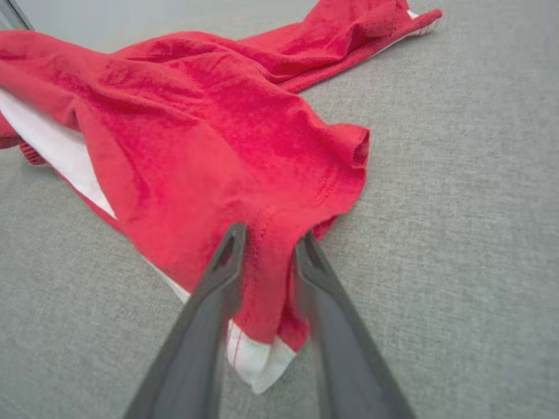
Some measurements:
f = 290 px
Prompt: Can you tell how far the surface at (217, 29) is from the camera? (in cm) Just the number.
Response: 31.3

Prompt: Hey, which is nearer the camera, the garment seen at (188, 134) or the surface at (462, 357)?
Response: surface at (462, 357)

Prompt: Does the surface at (299, 63) appear deeper in the image than the surface at (538, 131)?
Response: yes

Prompt: Estimate the distance from the camera to the surface at (78, 92). (in cm) Just the number.
Response: 16.0

Prompt: I want to know how far the surface at (97, 168) is from the camera. (in cm) Just the number.
Response: 14.2

Prompt: So how far away from us is the surface at (94, 265) in this picture? (in cm) Just the number.
Response: 14.9

Prompt: Any idea how far the surface at (538, 131) is from the garment seen at (188, 134)? (in cm) Just the number.
Response: 17.5

Prompt: Quick check: how far is the surface at (94, 265) from the surface at (97, 168)? (in cm) Just the number.
Response: 5.3

